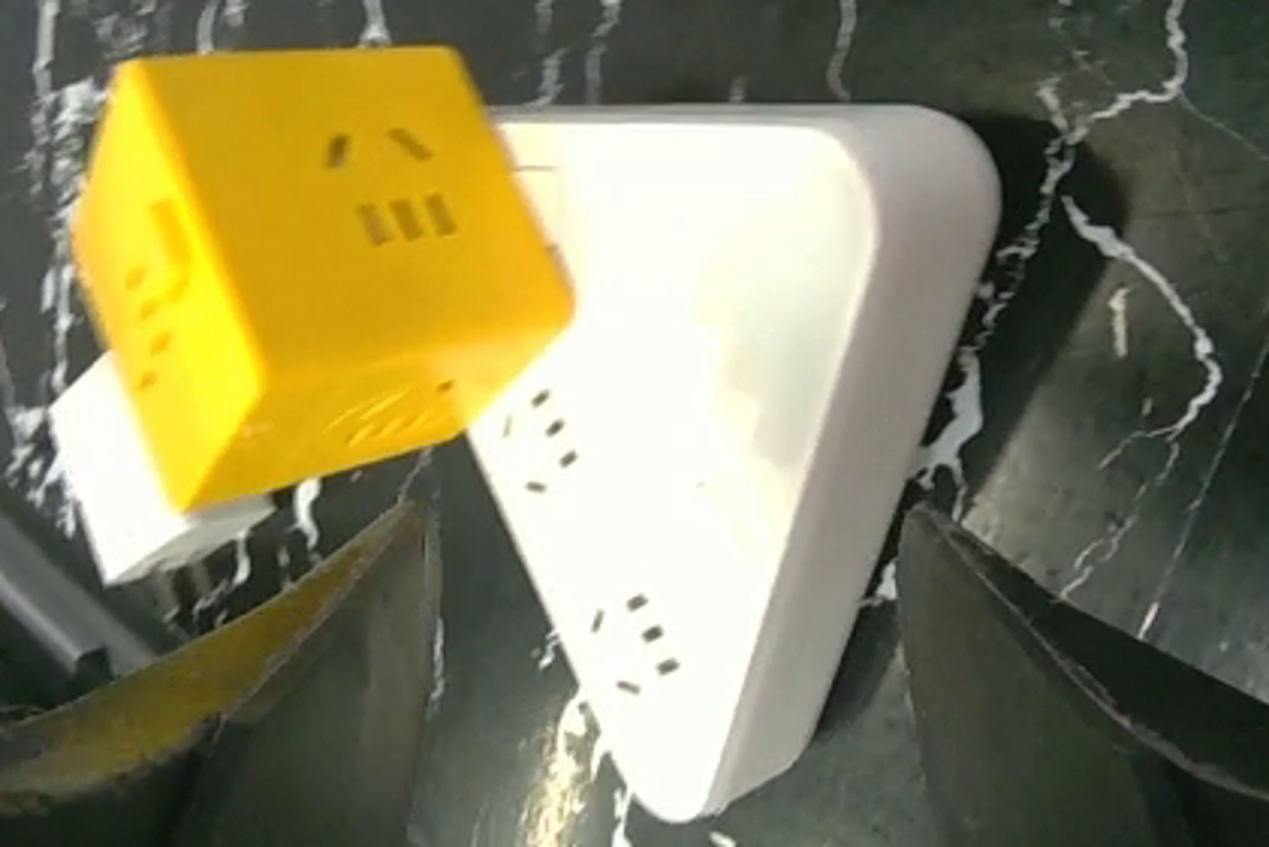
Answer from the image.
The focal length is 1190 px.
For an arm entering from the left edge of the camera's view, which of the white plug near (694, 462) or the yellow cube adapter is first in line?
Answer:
the yellow cube adapter
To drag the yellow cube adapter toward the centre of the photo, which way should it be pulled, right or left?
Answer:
right
